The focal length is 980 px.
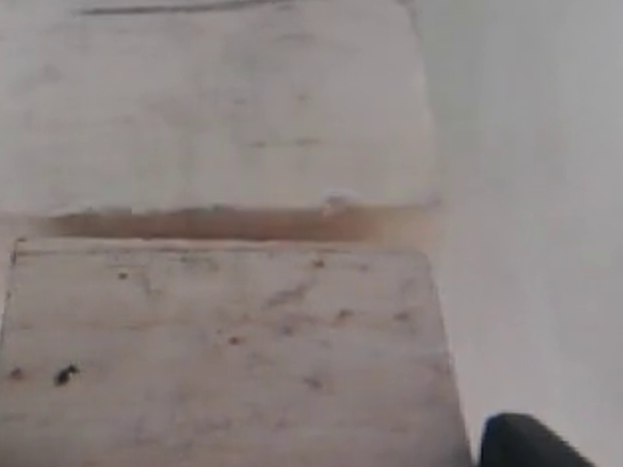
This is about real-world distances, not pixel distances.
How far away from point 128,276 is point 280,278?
20 mm

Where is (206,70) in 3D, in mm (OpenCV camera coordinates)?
(-18, -28, 170)

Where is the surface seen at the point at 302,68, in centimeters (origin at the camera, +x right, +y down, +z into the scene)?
(-0.2, -2.9, 17.1)

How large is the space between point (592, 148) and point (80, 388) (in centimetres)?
18.3

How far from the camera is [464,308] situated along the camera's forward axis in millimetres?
238

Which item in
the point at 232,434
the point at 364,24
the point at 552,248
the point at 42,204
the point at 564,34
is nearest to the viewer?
the point at 232,434

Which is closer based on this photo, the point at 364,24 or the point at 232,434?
the point at 232,434

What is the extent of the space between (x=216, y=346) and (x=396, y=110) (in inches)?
2.45

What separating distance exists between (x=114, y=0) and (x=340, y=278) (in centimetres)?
7.9

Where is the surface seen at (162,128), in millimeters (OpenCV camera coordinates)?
(-25, -18, 163)

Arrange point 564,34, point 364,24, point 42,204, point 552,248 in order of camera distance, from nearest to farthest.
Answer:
point 42,204 < point 364,24 < point 552,248 < point 564,34

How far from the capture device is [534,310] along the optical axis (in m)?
0.24

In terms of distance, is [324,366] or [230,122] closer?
[324,366]

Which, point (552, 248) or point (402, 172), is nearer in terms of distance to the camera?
point (402, 172)

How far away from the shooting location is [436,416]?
0.391ft

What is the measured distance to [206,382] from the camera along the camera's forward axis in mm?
119

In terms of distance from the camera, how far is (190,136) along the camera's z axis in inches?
6.39

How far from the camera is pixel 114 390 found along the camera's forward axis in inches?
4.62

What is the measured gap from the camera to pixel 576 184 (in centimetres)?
25.8

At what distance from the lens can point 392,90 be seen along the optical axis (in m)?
0.17

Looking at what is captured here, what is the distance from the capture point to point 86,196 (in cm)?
15.5

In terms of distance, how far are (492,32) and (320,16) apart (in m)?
0.12
